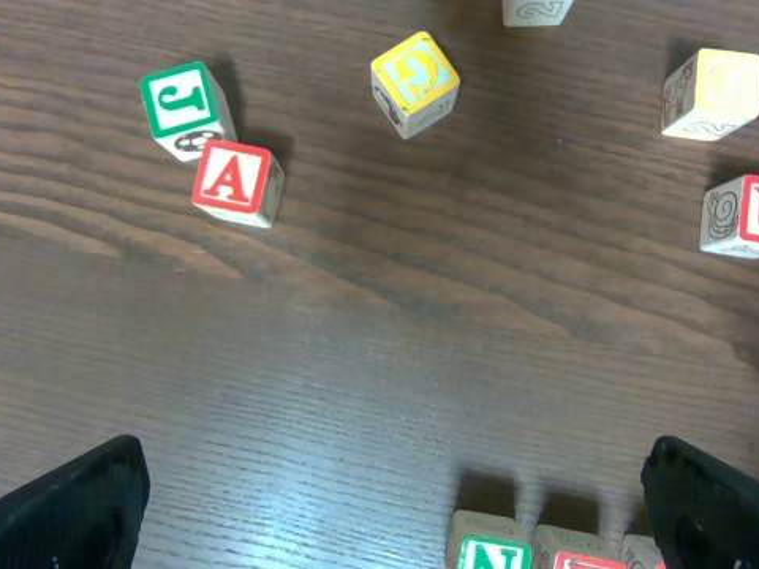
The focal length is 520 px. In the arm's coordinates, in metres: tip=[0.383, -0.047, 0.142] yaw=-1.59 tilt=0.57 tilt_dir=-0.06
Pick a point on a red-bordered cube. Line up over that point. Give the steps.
Red-bordered cube: pixel (241, 176)
Where the gripper would land: (380, 390)
Gap right in the picture ≈ -0.062 m
Gap up in the picture ≈ 0.094 m
Picture right, in the arm's axes = (cos(yaw), sin(yaw)) = (cos(-1.59), sin(-1.59)) = (-0.019, -1.000)
Picture up, in the arm's axes = (-sin(yaw), cos(yaw)) = (1.000, -0.019)
Move = gap right * picture right + gap up * picture up = -0.062 * (-0.019, -1.000) + 0.094 * (1.000, -0.019) = (0.095, 0.060) m
Goal = tip + move = (0.383, -0.047) + (0.095, 0.060) = (0.478, 0.013) m
Length of the move = sqrt(0.095^2 + 0.060^2) = 0.112 m
Lined up before the move (within 0.02 m)? 0.112 >= 0.02, so no
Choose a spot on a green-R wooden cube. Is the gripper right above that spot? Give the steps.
Green-R wooden cube: pixel (185, 101)
Where the gripper would land: (380, 390)
Gap right in the picture ≈ -0.088 m
Gap up in the picture ≈ 0.127 m
Picture right, in the arm's axes = (cos(yaw), sin(yaw)) = (cos(-1.59), sin(-1.59)) = (-0.019, -1.000)
Picture up, in the arm's axes = (-sin(yaw), cos(yaw)) = (1.000, -0.019)
Move = gap right * picture right + gap up * picture up = -0.088 * (-0.019, -1.000) + 0.127 * (1.000, -0.019) = (0.129, 0.086) m
Goal = tip + move = (0.383, -0.047) + (0.129, 0.086) = (0.512, 0.039) m
Length of the move = sqrt(0.129^2 + 0.086^2) = 0.155 m
Lined up (within 0.02 m)? 0.155 >= 0.02, so no
